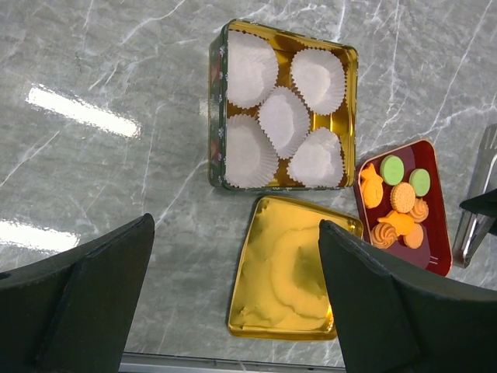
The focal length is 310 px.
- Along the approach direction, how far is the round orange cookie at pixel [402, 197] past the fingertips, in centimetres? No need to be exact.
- roughly 20 cm
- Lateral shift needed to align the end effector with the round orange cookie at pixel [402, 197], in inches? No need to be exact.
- 9 in right
